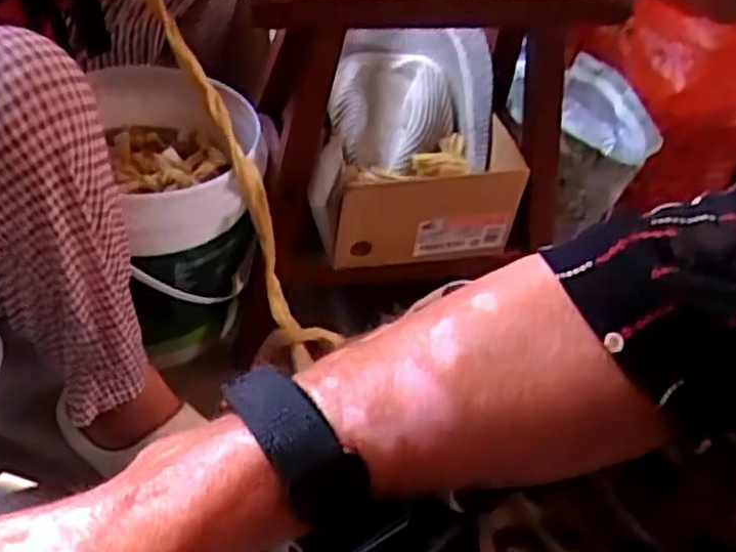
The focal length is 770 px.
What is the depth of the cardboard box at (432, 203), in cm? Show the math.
Edge pixels: (313, 215), (529, 172)
Real size ≈ 24.9 cm
Size in the image = √((529 - 313)² + (215 - 172)²) = 220 px
Depth = focal length · real size / size in the image = 770 · 24.9 / 220 = 87.2 cm
